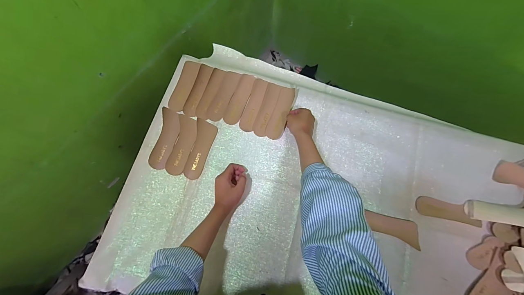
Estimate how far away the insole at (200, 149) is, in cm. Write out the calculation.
Edges: (208, 121), (192, 179)
True size ≈ 15.5 cm
Size in pixels = sqrt((208 - 192)^2 + (179 - 121)^2) = 60 px
Focal length ≈ 230 px
Depth = focal length * true size / size in pixels = 230 * 15.5 / 60 = 59.4 cm
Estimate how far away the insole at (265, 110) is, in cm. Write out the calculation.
Edges: (274, 84), (257, 135)
True size ≈ 14.6 cm
Size in pixels = sqrt((274 - 257)^2 + (135 - 84)^2) = 54 px
Depth = focal length * true size / size in pixels = 230 * 14.6 / 54 = 62.2 cm
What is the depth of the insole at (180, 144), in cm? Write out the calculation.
Edges: (189, 117), (174, 175)
True size ≈ 15.3 cm
Size in pixels = sqrt((189 - 174)^2 + (175 - 117)^2) = 60 px
Depth = focal length * true size / size in pixels = 230 * 15.3 / 60 = 58.6 cm
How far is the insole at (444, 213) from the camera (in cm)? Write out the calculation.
Edges: (415, 206), (481, 221)
True size ≈ 16.5 cm
Size in pixels = sqrt((481 - 415)^2 + (221 - 206)^2) = 68 px
Depth = focal length * true size / size in pixels = 230 * 16.5 / 68 = 55.8 cm
